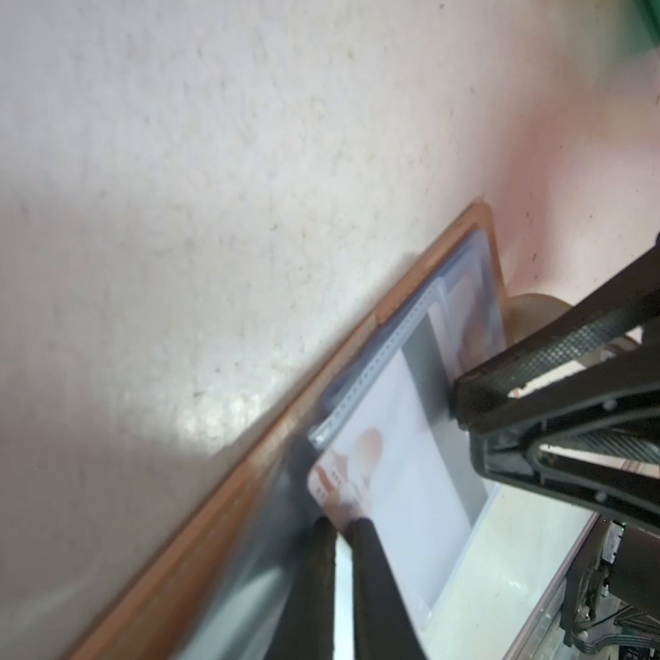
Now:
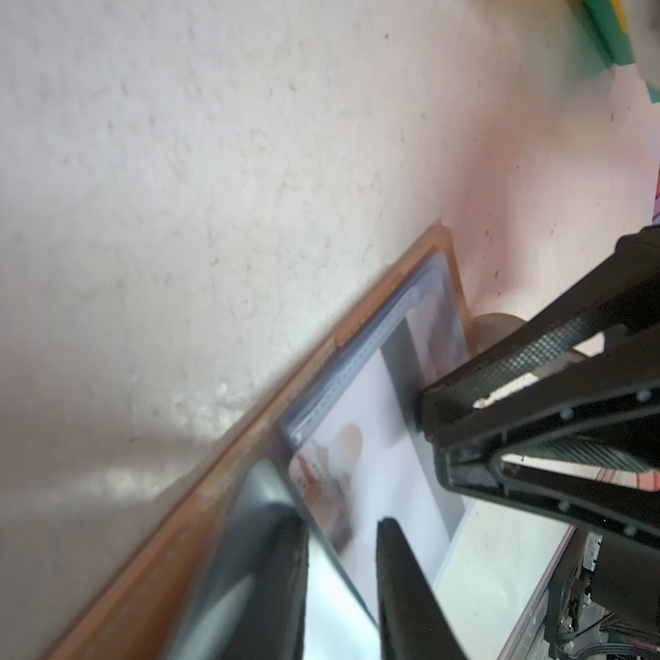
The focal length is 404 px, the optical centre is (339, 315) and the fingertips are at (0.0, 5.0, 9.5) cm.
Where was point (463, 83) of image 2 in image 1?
[511, 58]
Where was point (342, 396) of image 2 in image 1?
[382, 372]
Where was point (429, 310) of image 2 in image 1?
[467, 291]
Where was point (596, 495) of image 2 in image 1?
[635, 487]
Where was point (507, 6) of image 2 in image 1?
out of view
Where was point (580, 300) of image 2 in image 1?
[623, 290]
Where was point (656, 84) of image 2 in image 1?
out of view
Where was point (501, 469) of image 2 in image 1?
[539, 458]
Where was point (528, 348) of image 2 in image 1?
[567, 339]
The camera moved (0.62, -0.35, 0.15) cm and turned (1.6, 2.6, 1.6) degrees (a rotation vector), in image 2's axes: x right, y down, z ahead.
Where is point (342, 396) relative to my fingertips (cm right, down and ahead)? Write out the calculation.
Same point in image 1: (382, 372)
Lens distortion: small
Corrected for the turn = (382, 372) rotated by (-1.6, -2.6, -1.6) degrees = (365, 382)
Shift in x = 365 − 342 = 23 px
Pixels from centre = 365 − 339 = 26 px
Depth = (focal length × move right − pixels from centre × move ahead) ÷ shift = (404 × 0.62 − 26 × 0.15) ÷ 23 = (250.48 − 3.9) ÷ 23 = 246.58 ÷ 23 = 10.7 cm
Right of the camera = (x − centre x) × depth ÷ focal length = (342 − 339) × 10.7 ÷ 404 = 0.1 cm
Down from the camera = (y − centre y) × depth ÷ focal length = (396 − 315) × 10.7 ÷ 404 = 2.1 cm
Offset = (right, down, depth) − fingertips = (0.1, 2.1, 10.7) − (0.0, 5.0, 9.5) = (0.1, -2.9, 1.2) cm
Between the fingers? no
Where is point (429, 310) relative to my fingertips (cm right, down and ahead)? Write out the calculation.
Same point in image 1: (467, 291)
Lens distortion: small
Corrected for the turn = (467, 291) rotated by (-1.6, -2.6, -1.6) degrees = (446, 299)
Shift in x = 446 − 429 = 17 px
Pixels from centre = 446 − 339 = 107 px
Depth = (focal length × move right − pixels from centre × move ahead) ÷ shift = (404 × 0.62 − 107 × 0.15) ÷ 17 = (250.48 − 16.05) ÷ 17 = 234.43 ÷ 17 = 13.8 cm
Right of the camera = (x − centre x) × depth ÷ focal length = (429 − 339) × 13.8 ÷ 404 = 3.1 cm
Down from the camera = (y − centre y) × depth ÷ focal length = (310 − 315) × 13.8 ÷ 404 = -0.2 cm
Offset = (right, down, depth) − fingertips = (3.1, -0.2, 13.8) − (0.0, 5.0, 9.5) = (3.1, -5.2, 4.3) cm
Between the fingers? no
